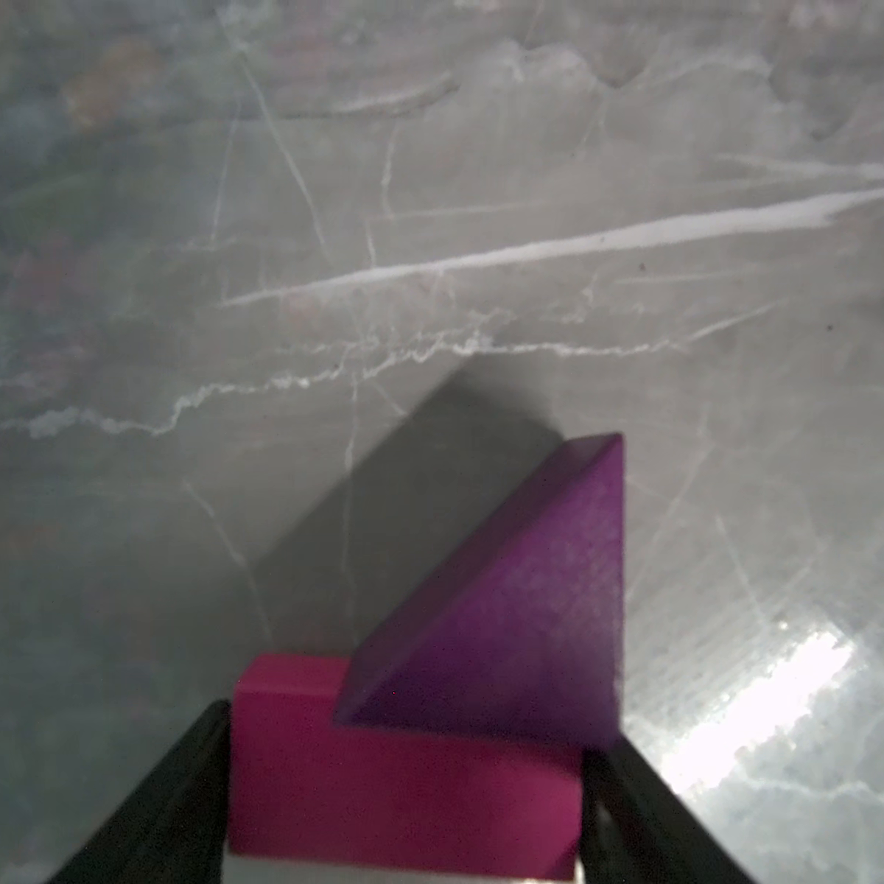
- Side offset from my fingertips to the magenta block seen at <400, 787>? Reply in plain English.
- I need to move sideways to line up with the magenta block seen at <400, 787>, and the move is 0.3 centimeters to the left.
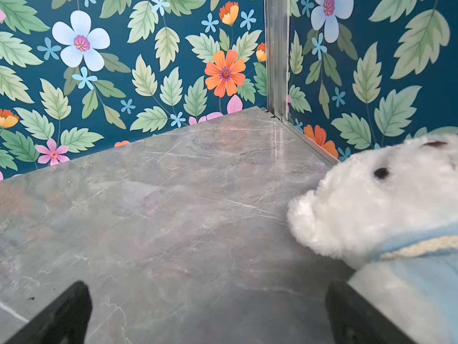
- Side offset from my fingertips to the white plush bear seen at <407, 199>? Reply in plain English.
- I need to move sideways to line up with the white plush bear seen at <407, 199>, and the move is 12.6 centimeters to the right.
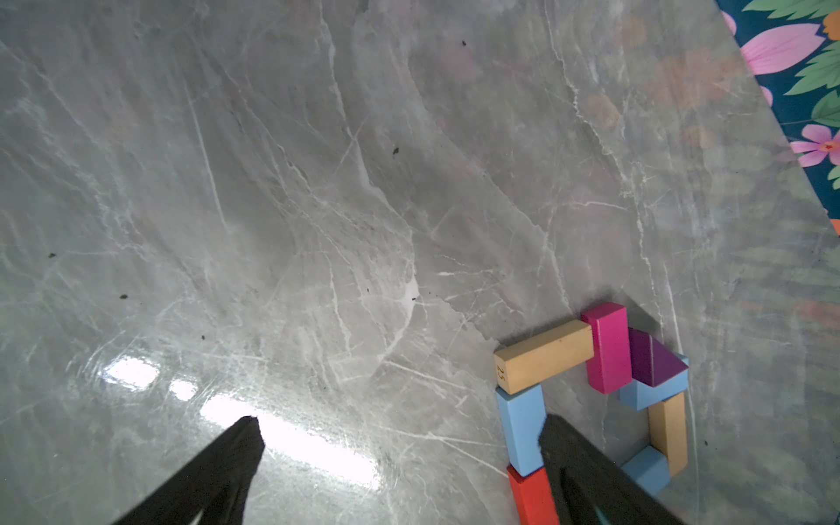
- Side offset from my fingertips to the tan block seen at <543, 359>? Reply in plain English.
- I need to move sideways to line up with the tan block seen at <543, 359>, and the move is 9.4 centimeters to the right.
